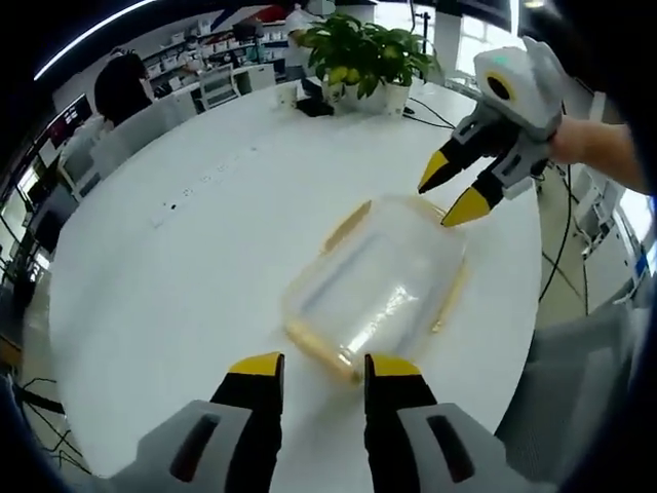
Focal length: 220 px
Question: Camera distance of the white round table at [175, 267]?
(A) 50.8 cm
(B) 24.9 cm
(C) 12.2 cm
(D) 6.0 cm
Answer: (B)

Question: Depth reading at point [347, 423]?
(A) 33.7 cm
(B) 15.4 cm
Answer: (B)

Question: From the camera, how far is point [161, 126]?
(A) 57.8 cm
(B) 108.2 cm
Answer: (A)

